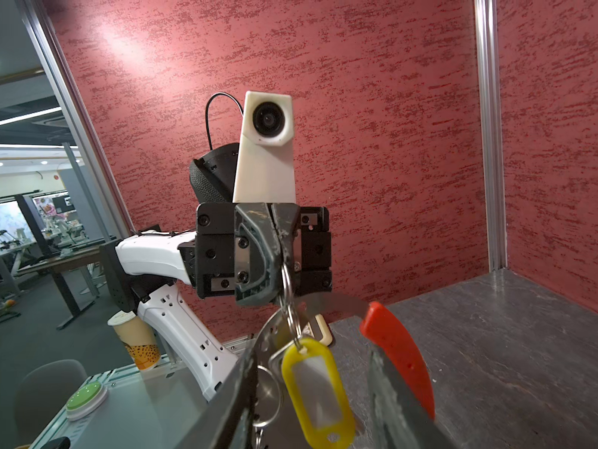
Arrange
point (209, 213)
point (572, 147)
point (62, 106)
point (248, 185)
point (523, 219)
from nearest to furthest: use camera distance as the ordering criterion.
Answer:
point (209, 213) < point (248, 185) < point (572, 147) < point (62, 106) < point (523, 219)

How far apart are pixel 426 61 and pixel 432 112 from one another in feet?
0.40

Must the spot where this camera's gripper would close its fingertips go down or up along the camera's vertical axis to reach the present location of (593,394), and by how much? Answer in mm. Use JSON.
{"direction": "down", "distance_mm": 212}

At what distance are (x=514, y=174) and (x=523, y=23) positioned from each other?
0.33m

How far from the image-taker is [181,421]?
572 millimetres

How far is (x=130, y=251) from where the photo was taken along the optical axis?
406 millimetres

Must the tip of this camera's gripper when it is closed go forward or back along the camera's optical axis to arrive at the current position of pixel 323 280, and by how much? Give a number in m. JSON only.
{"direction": "forward", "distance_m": 0.101}

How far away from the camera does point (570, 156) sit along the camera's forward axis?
0.52m

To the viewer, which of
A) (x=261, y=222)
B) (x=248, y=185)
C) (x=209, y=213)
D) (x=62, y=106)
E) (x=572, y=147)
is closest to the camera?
(x=261, y=222)

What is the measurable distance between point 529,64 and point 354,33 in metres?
0.41

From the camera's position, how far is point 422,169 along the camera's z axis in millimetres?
707

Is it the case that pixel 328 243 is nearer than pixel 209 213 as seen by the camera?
No

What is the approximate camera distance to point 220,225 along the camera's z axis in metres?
0.18

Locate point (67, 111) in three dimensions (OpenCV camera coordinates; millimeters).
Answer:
(-523, -240, 586)

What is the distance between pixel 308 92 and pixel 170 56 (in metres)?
0.33

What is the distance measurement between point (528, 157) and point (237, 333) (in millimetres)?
915

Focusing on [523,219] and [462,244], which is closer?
[523,219]

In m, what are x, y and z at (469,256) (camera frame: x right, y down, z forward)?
(0.547, 0.096, 0.787)

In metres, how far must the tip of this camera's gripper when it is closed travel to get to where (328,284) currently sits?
0.10

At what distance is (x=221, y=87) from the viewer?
621mm

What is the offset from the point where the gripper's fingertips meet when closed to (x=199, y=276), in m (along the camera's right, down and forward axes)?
(-0.075, -0.013, 0.090)

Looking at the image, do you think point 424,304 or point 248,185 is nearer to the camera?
point 248,185

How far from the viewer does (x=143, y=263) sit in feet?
1.29

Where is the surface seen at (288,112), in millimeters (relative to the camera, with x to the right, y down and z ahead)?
(-7, -73, 174)

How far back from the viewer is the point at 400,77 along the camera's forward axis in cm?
64.4

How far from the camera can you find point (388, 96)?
0.65 metres

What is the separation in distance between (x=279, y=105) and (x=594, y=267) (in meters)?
0.77
